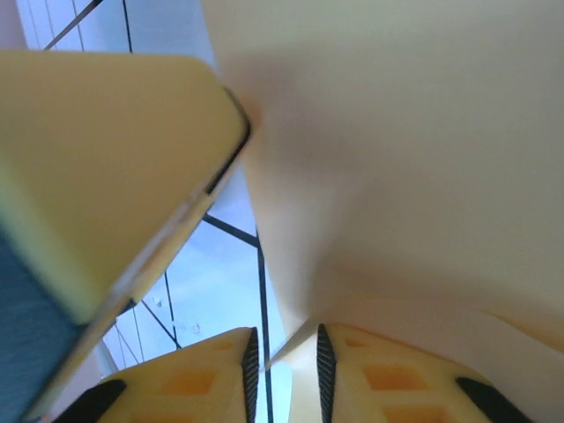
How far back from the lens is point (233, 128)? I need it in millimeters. 63 millimeters
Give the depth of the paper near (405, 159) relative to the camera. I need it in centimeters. 6.8 centimeters
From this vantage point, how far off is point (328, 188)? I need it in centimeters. 8.6 centimeters
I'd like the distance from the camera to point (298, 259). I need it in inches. 4.0 inches
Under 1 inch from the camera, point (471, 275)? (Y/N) N
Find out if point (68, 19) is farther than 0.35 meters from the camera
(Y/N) N
